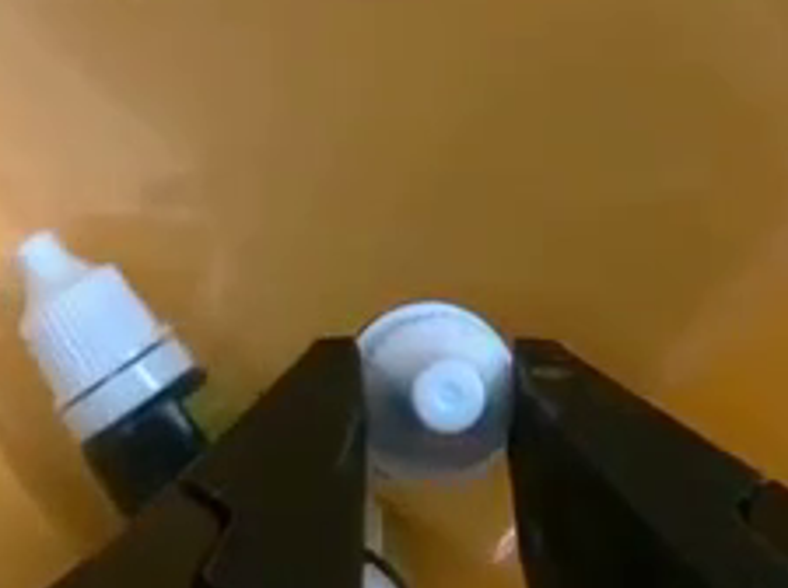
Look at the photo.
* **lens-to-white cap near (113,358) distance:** 0.138 m
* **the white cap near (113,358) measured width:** 0.015 m
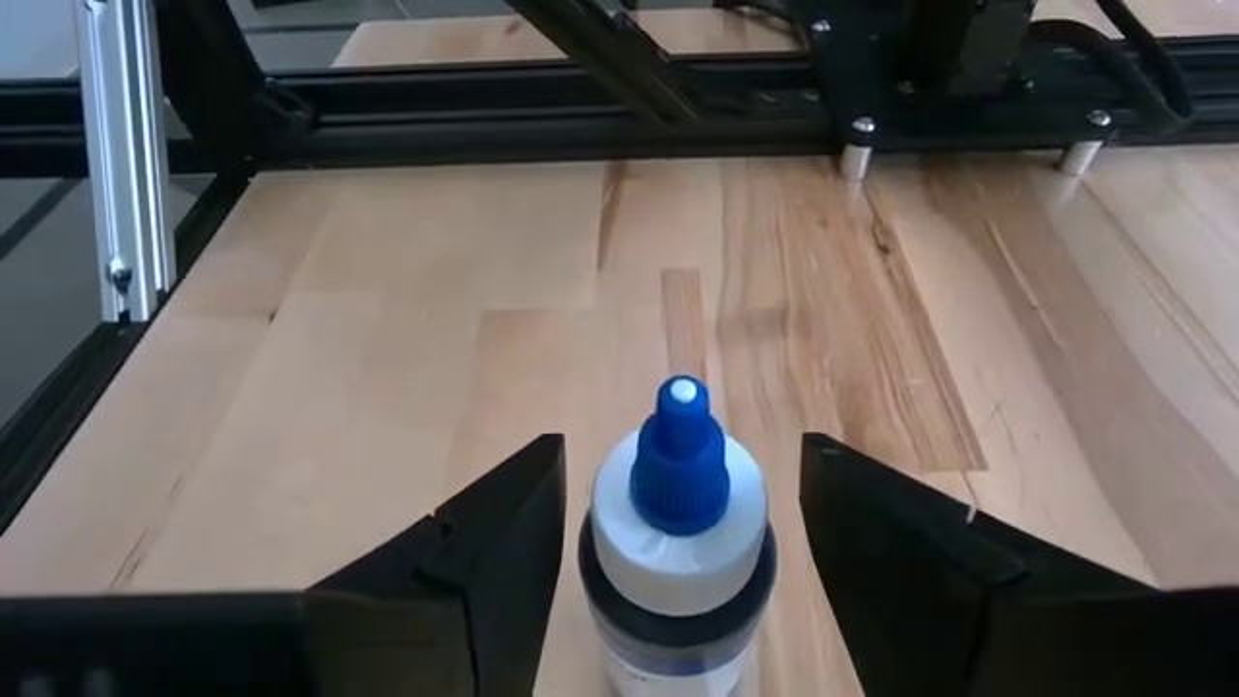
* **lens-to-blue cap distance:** 0.084 m
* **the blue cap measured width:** 0.011 m
